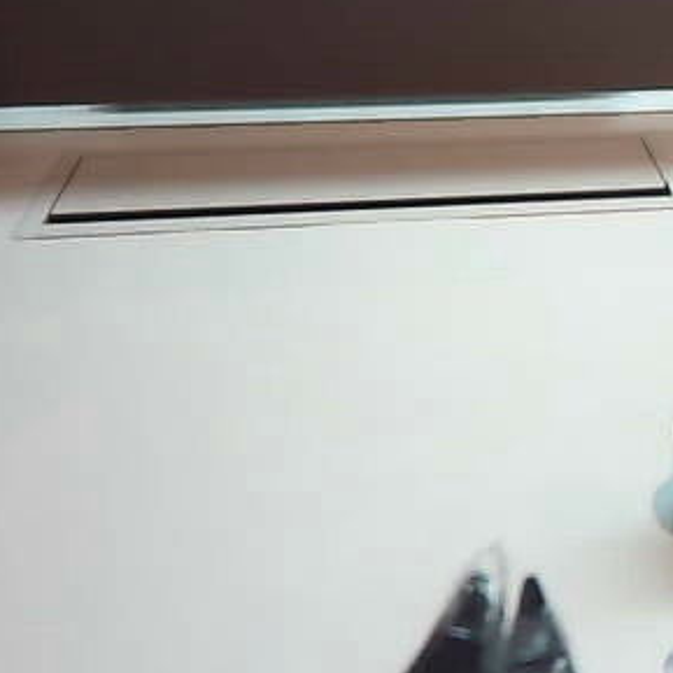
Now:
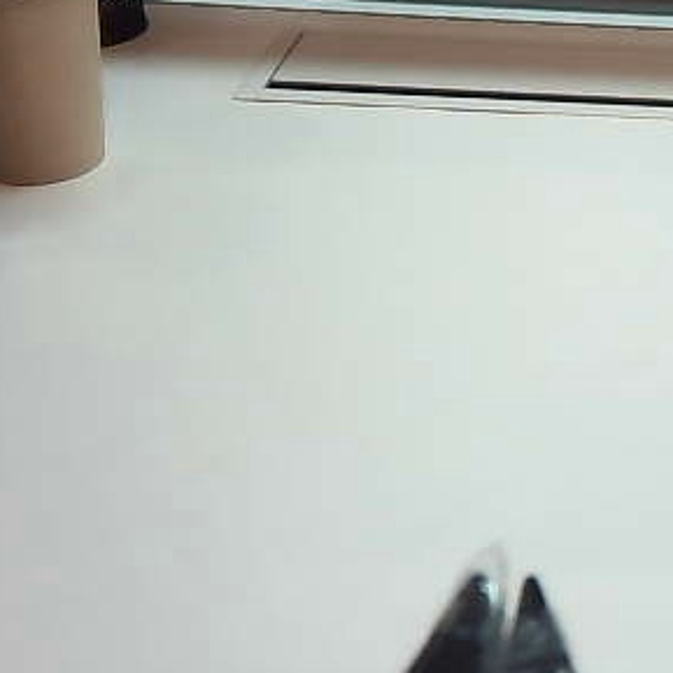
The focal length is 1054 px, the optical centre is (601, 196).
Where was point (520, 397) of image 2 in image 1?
[290, 529]
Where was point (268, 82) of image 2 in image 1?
[47, 217]
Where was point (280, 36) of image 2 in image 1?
[58, 161]
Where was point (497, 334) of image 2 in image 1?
[270, 467]
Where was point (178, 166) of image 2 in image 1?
out of view
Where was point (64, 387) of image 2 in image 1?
out of view
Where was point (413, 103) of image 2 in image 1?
[194, 226]
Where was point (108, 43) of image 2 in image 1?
out of view
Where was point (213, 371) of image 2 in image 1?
out of view
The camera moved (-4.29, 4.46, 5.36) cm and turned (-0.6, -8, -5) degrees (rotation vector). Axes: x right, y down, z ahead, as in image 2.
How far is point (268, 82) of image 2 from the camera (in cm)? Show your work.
Match in image 1: (47, 217)
Lens distortion: small
With the camera's turn undone = (47, 217) rotated by (0.6, 8, 5) degrees = (224, 166)
Parallax in y = 166 - 82 = 84 px
Pixels from centre = 166 - 196 = -30 px
Depth = (focal length * move down - pixels from centre * move ahead) / parallax = (1054 * 4.46 - (-30) * 5.36) / 84 = (4700.84 - (-160.8)) / 84 = 4861.64 / 84 = 57.9 cm
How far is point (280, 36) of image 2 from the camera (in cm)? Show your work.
Match in image 1: (58, 161)
Lens distortion: small
With the camera's turn undone = (58, 161) rotated by (0.6, 8, 5) degrees = (238, 114)
Parallax in y = 114 - 36 = 78 px
Pixels from centre = 114 - 196 = -82 px
Depth = (focal length * move down - pixels from centre * move ahead) / parallax = (1054 * 4.46 - (-82) * 5.36) / 78 = (4700.84 - (-439.52)) / 78 = 5140.36 / 78 = 65.9 cm
